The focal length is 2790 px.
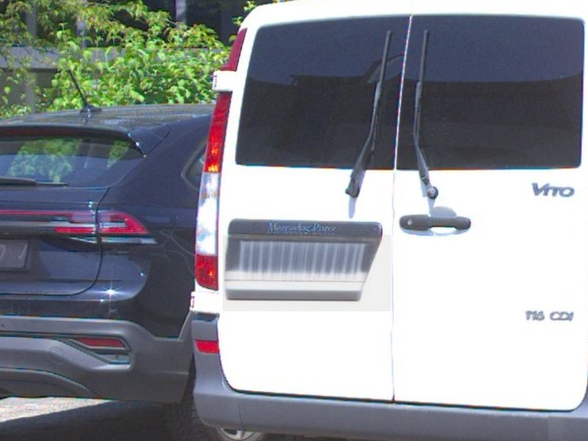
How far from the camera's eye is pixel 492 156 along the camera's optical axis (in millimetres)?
8984

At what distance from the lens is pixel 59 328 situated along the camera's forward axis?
11.3 meters

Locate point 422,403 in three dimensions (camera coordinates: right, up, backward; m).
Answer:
(0.42, -0.60, -9.22)

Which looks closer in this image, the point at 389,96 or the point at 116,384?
the point at 389,96

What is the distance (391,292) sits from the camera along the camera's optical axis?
9.31 metres

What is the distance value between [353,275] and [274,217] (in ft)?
1.30

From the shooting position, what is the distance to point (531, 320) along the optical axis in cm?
901

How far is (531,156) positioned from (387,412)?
106 centimetres

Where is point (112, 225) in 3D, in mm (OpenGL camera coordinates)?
(-726, -19, -11301)

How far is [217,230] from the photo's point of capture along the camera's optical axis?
383 inches

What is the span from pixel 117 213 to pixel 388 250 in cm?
216

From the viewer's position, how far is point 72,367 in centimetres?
1131

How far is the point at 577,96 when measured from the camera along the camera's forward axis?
8932 mm

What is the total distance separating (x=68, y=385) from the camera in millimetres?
11248

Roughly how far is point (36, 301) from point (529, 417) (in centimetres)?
300

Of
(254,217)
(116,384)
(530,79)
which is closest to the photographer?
(530,79)

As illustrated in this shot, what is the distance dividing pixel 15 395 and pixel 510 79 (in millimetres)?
3303

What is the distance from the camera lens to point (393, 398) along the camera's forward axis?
933cm

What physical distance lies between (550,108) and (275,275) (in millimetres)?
1240

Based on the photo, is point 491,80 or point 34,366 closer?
point 491,80

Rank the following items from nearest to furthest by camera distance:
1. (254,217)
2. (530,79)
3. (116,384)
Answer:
(530,79) < (254,217) < (116,384)

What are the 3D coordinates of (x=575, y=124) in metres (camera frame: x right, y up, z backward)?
(0.90, 0.31, -8.87)

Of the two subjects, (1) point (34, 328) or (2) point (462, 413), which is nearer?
(2) point (462, 413)
